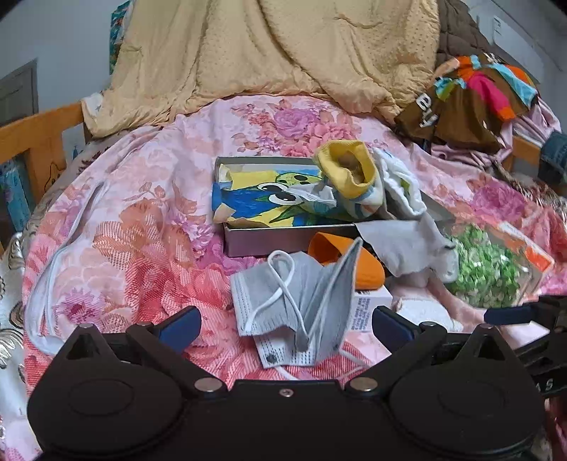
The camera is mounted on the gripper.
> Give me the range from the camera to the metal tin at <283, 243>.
From the lens, the metal tin at <283, 243> is about 11.5 inches away.
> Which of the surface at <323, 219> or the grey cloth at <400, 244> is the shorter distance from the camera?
Of the surface at <323, 219> and the grey cloth at <400, 244>, nearest the camera position is the grey cloth at <400, 244>.
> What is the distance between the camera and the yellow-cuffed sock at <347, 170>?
The distance from the camera to the yellow-cuffed sock at <347, 170> is 13.0 inches.
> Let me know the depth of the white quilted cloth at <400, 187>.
The camera is separated from the white quilted cloth at <400, 187> by 13.6 inches.
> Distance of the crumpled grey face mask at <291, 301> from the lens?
The distance between the lens and the crumpled grey face mask at <291, 301> is 6.5 inches.
